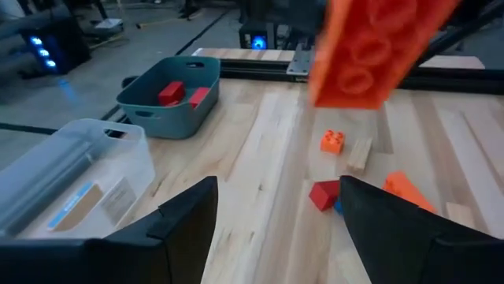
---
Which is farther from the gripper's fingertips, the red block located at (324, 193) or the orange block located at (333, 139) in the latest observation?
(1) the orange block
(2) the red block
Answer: 1
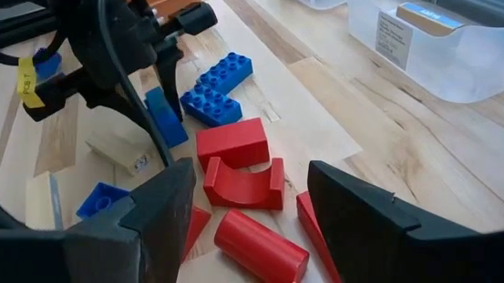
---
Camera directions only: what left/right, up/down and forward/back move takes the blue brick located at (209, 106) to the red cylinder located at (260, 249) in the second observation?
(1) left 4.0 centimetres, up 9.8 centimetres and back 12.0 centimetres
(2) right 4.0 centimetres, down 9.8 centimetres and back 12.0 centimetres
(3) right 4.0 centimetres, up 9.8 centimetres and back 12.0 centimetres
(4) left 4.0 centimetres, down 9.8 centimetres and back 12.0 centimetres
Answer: 2
